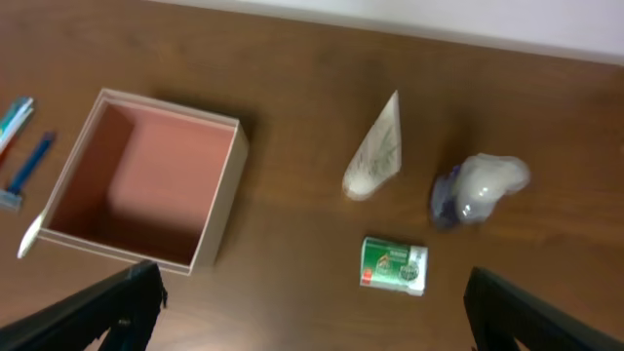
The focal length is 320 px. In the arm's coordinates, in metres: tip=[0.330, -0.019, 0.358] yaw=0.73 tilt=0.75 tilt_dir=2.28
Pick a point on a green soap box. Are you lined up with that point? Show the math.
Green soap box: at (393, 266)
Going straight down, the gripper lands at: (304, 281)
Error right in the image ≈ 0.119 m
Error up in the image ≈ 0.021 m
Image right, in the arm's axes = (cos(yaw), sin(yaw)) = (cos(0.73), sin(0.73)) = (0.745, 0.667)
Image up, in the arm's axes = (-sin(yaw), cos(yaw)) = (-0.667, 0.745)
Move = error right * image right + error up * image up = 0.119 * (0.745, 0.667) + 0.021 * (-0.667, 0.745) = (0.075, 0.095) m
Target = tip + move = (0.330, -0.019) + (0.075, 0.095) = (0.405, 0.076) m
Length of the move = sqrt(0.075^2 + 0.095^2) = 0.121 m
Lined up (within 0.02 m)? 0.121 >= 0.02, so no
